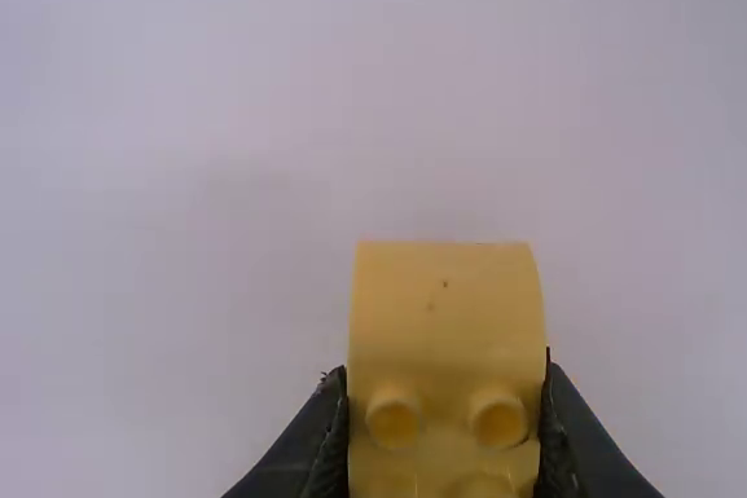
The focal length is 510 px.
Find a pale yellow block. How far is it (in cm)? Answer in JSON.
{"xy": [447, 351], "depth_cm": 8.0}
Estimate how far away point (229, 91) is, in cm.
18.1
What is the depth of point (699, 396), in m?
0.167
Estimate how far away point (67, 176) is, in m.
0.183
